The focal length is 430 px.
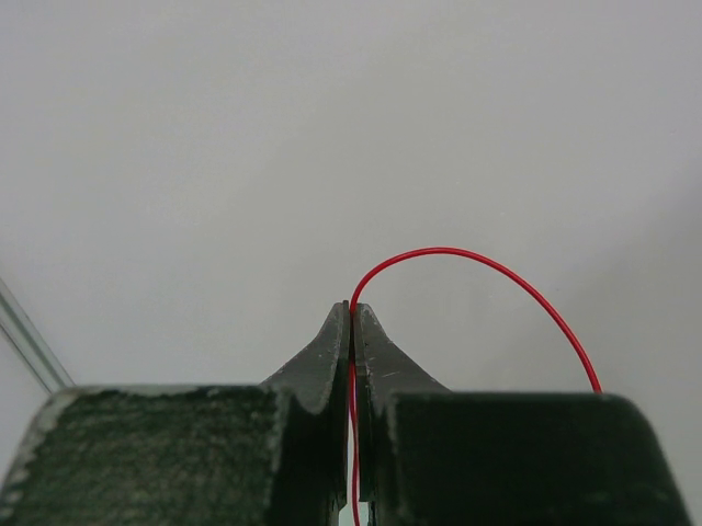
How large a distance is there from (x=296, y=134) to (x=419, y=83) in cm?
10.5

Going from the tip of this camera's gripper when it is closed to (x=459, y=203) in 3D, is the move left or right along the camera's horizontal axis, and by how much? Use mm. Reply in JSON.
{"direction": "right", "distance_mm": 85}

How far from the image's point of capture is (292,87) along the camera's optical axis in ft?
1.07

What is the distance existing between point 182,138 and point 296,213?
121 mm

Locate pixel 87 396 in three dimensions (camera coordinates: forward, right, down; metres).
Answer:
(0.034, -0.021, 0.011)

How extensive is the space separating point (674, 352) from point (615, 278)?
8.4cm

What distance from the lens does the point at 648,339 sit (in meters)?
0.33

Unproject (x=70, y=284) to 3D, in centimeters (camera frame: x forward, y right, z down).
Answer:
(56.0, -36.6, 3.3)

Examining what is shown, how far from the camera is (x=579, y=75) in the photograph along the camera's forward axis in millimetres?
263

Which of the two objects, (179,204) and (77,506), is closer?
(77,506)

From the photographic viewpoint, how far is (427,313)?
0.39m

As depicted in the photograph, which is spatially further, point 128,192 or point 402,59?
point 128,192

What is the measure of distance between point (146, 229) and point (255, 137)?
185 millimetres

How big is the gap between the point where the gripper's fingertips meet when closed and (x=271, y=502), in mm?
117

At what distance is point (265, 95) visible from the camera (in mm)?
336

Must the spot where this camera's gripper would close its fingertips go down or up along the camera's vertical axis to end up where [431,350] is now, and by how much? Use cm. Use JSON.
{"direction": "down", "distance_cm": 7.1}

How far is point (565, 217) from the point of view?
1.007 ft

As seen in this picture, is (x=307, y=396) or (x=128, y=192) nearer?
(x=307, y=396)

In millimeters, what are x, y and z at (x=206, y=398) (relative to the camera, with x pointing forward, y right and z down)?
(34, -11, 11)

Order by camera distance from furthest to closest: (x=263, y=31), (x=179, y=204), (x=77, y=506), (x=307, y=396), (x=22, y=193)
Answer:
(x=22, y=193)
(x=179, y=204)
(x=263, y=31)
(x=307, y=396)
(x=77, y=506)

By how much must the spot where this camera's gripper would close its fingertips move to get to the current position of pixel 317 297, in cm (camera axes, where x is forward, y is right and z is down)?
(27.8, -3.1, 2.1)

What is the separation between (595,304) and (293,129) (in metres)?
0.28

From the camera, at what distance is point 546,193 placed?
303 mm

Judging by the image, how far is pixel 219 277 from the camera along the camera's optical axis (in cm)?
45.9

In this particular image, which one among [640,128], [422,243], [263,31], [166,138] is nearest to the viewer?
[640,128]

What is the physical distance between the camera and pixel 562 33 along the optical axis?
0.26 m

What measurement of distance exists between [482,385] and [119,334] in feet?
1.57
